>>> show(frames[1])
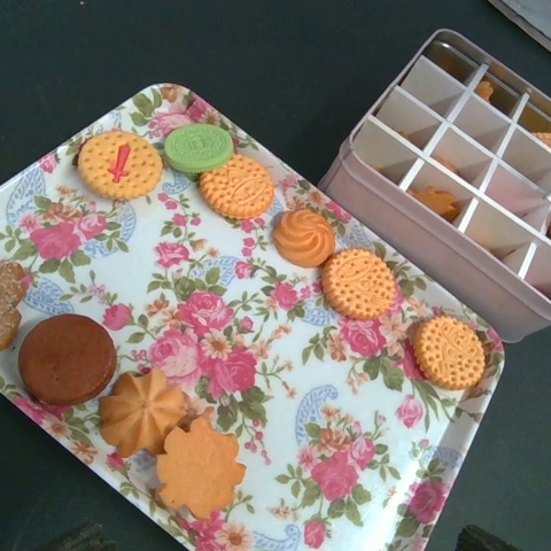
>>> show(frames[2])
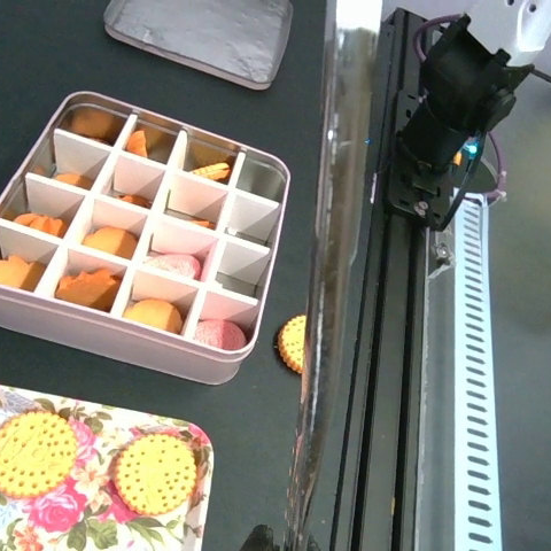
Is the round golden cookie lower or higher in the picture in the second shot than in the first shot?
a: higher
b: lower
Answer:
b
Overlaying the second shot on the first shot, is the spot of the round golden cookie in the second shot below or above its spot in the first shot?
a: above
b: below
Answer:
b
